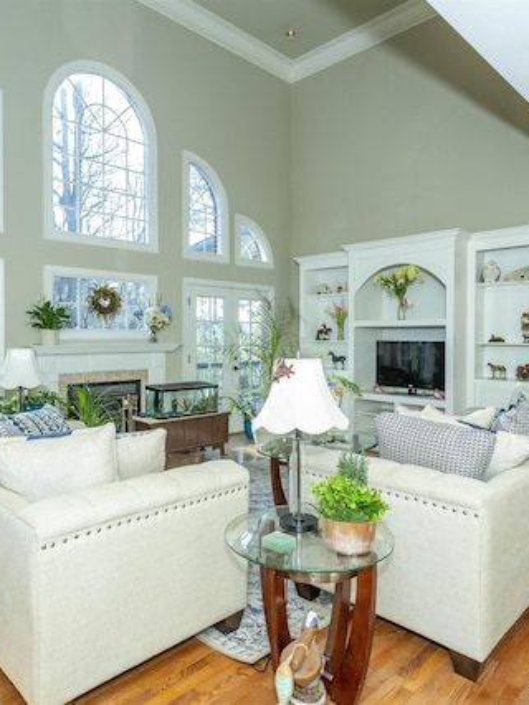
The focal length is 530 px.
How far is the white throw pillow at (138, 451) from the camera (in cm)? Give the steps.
Edge pixels: (140, 430), (140, 477)
Real size ≈ 20.2 cm
Size in the image = 477 − 430 = 47 px
Distance from the camera = focal length × real size / size in the image = 530 × 20.2 / 47 = 227.8 cm
